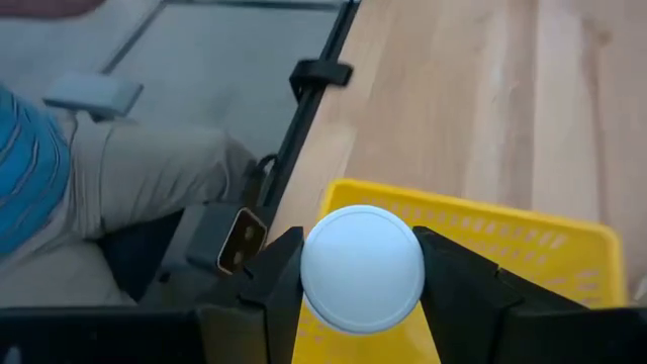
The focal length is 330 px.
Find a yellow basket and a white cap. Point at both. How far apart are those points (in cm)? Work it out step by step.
Yellow basket: at (560, 252), depth ≈ 17.9 cm
White cap: at (362, 264), depth ≈ 10.2 cm
Difference in the image plane ≈ 11.9 cm
Depth difference = 17.9 − 10.2 = 7.7 cm
Total distance = √(difference in the image plane² + depth difference²) = √(11.9² + 7.7²) = 14.2 cm
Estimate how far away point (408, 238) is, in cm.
10.4
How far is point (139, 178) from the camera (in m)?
0.563
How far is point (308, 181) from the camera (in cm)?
28.6
